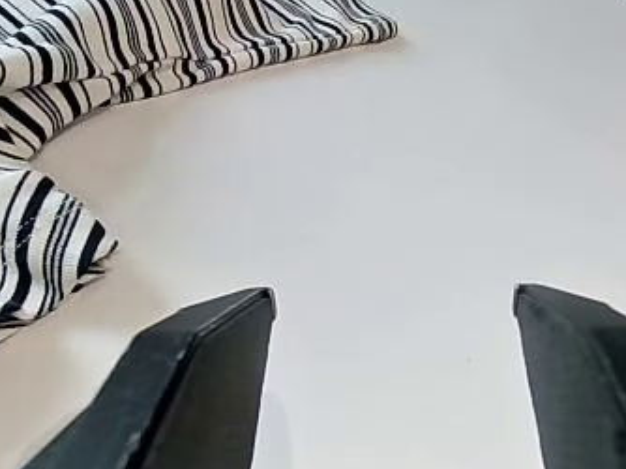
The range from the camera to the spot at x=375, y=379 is 19 centimetres.
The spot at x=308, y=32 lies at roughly 30 centimetres from the camera.
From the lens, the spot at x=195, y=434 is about 7 centimetres away.
